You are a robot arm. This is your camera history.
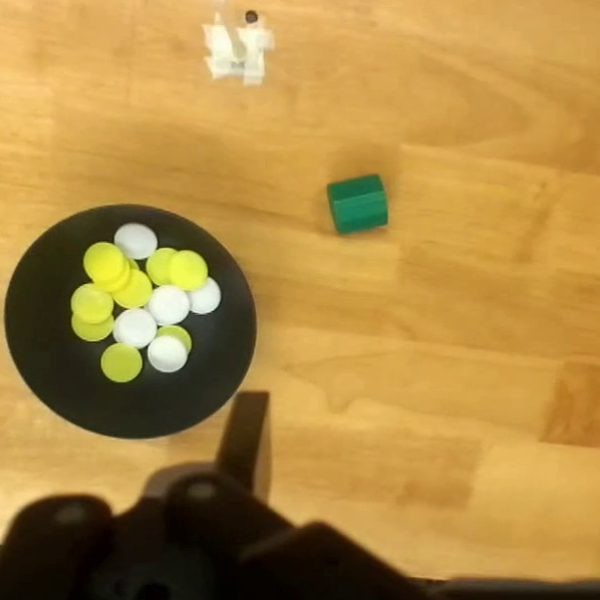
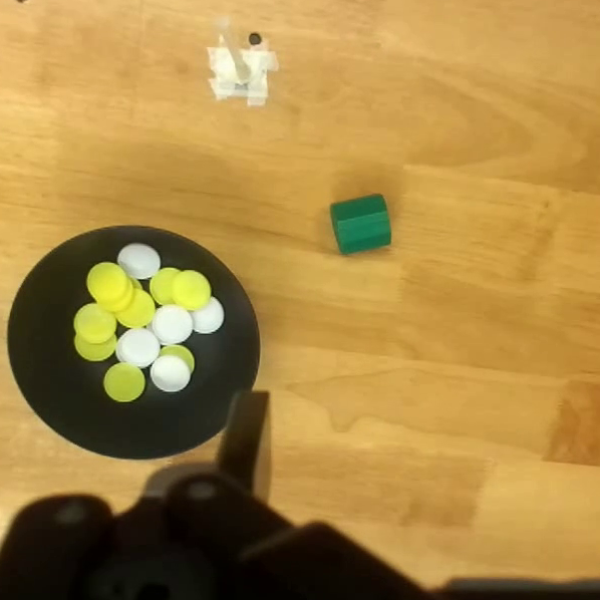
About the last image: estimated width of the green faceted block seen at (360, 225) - 1.6 in
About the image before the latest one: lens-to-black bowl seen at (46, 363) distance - 20.9 in
